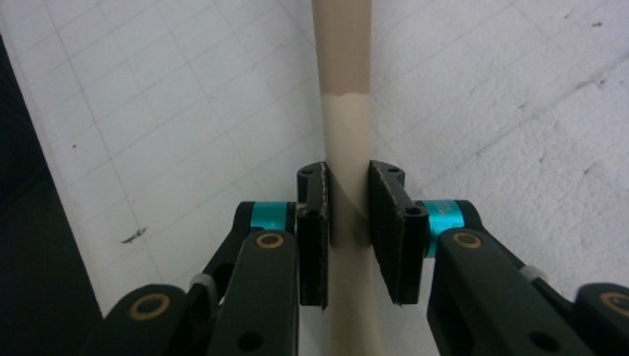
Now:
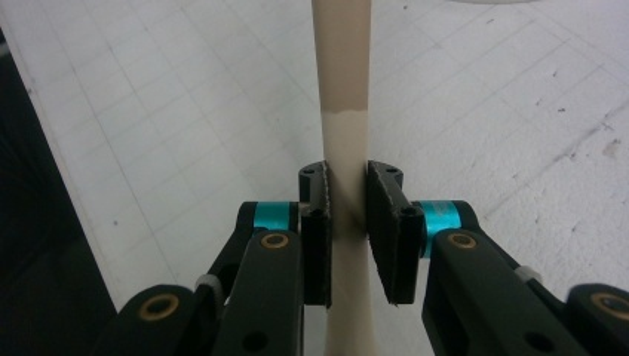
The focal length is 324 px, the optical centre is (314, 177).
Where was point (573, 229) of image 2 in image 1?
[585, 171]
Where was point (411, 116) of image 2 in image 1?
[404, 32]
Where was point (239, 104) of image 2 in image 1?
[208, 18]
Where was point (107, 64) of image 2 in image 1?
out of view
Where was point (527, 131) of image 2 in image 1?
[547, 51]
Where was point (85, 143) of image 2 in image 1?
[46, 61]
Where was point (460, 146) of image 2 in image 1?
[459, 68]
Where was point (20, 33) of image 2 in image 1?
out of view
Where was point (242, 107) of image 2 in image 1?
[212, 22]
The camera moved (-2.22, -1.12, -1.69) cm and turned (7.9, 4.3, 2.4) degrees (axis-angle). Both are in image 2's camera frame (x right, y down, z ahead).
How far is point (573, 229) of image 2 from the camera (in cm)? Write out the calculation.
Match in image 1: (585, 171)
Lens distortion: small
Without the rotation = (585, 171) rotated by (-7.9, -4.3, -2.4) degrees = (548, 205)
Disparity in x = 548 - 573 = -25 px
Pixels from centre = 548 - 314 = 234 px
Depth = (focal length × move right - pixels from centre × move ahead) / disparity = (324 × (-2.22) - 234 × (-1.69)) / (-25) = (-719.28 - (-395.46)) / (-25) = -323.82 / (-25) = 13.0 cm
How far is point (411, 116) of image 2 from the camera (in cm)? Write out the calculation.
Match in image 1: (404, 32)
Lens distortion: small
Without the rotation = (404, 32) rotated by (-7.9, -4.3, -2.4) degrees = (370, 82)
Disparity in x = 370 - 411 = -41 px
Pixels from centre = 370 - 314 = 56 px
Depth = (focal length × move right - pixels from centre × move ahead) / disparity = (324 × (-2.22) - 56 × (-1.69)) / (-41) = (-719.28 - (-94.64)) / (-41) = -624.64 / (-41) = 15.2 cm
